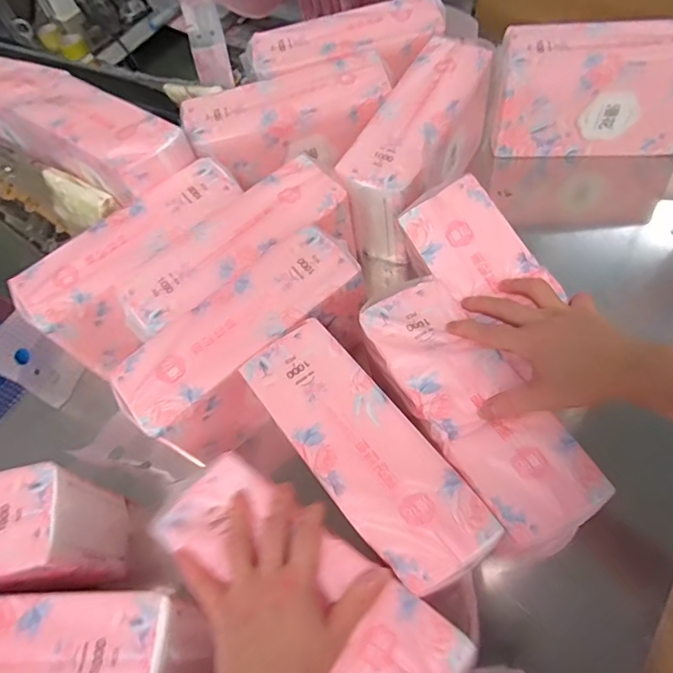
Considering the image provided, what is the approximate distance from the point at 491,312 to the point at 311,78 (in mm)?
400

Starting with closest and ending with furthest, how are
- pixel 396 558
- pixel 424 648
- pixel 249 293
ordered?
pixel 424 648
pixel 396 558
pixel 249 293

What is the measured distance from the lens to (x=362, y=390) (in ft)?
1.454

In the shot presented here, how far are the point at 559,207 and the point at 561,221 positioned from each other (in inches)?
0.91

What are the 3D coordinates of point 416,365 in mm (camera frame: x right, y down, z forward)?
(71, 26, 441)

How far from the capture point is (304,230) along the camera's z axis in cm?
54.4

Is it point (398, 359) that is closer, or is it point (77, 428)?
point (398, 359)

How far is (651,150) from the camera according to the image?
0.680 m

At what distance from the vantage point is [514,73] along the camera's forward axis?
62.5 cm

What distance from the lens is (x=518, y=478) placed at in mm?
379

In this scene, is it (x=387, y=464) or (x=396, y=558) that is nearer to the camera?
(x=396, y=558)

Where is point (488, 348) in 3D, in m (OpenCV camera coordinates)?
(0.131, 0.011, 0.429)

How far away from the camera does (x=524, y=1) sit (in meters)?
0.820

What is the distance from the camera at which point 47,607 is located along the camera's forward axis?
1.285ft

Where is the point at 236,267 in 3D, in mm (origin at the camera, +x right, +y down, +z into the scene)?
(-100, -69, 528)

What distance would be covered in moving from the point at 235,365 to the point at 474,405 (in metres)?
0.219

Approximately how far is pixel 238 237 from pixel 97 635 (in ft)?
1.228

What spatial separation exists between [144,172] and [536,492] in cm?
50.9

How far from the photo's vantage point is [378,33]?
2.250 feet

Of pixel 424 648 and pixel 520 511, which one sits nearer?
pixel 424 648

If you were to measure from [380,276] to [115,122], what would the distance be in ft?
1.191

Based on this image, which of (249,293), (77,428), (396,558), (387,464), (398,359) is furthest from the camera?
(77,428)

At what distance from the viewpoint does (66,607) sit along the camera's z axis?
39.0cm
